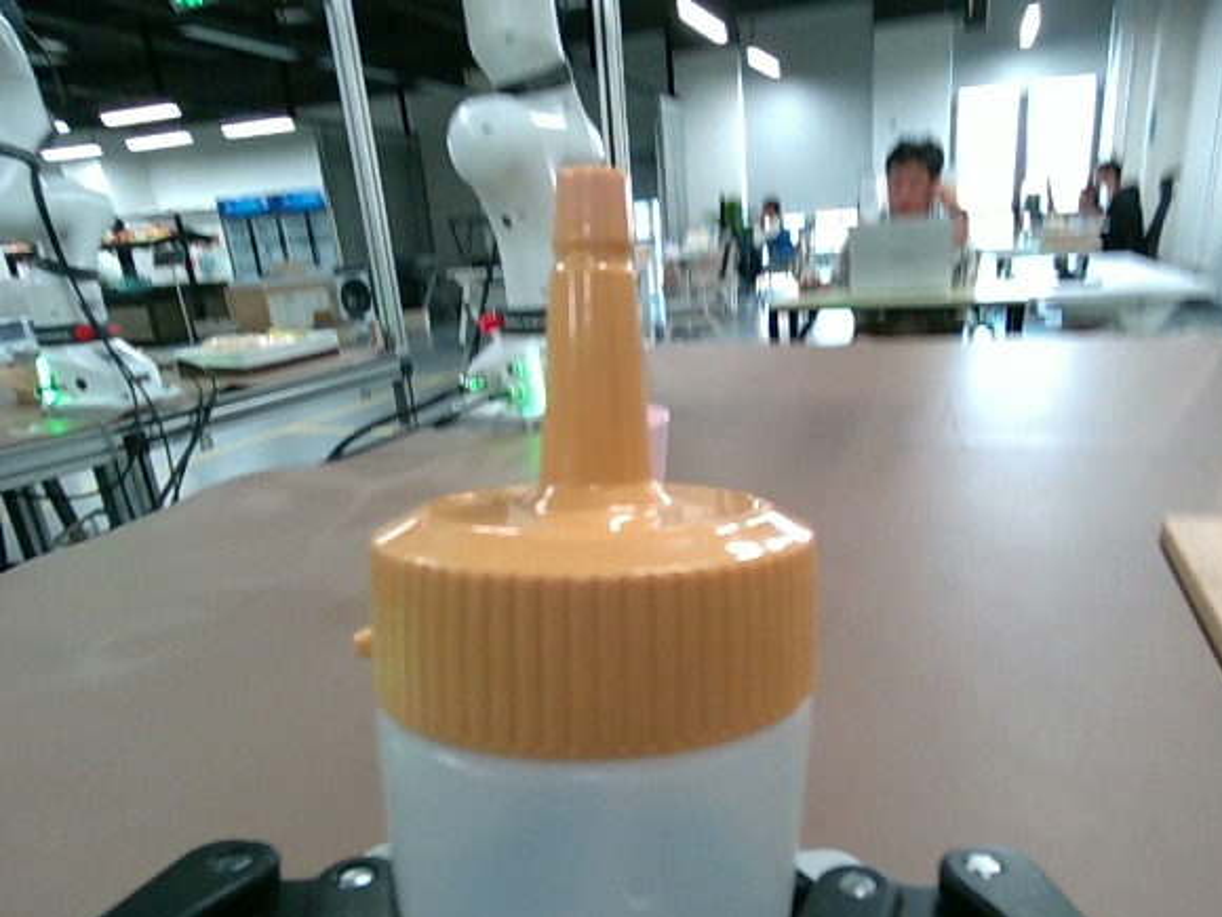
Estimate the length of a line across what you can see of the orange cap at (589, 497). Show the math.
True span ~ 6.8 cm
Edges: (589, 167), (589, 757)
Span in the image = 757 - 167 = 590 px
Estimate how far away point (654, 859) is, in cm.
8.4
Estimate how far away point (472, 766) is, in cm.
8.3
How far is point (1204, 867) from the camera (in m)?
0.302
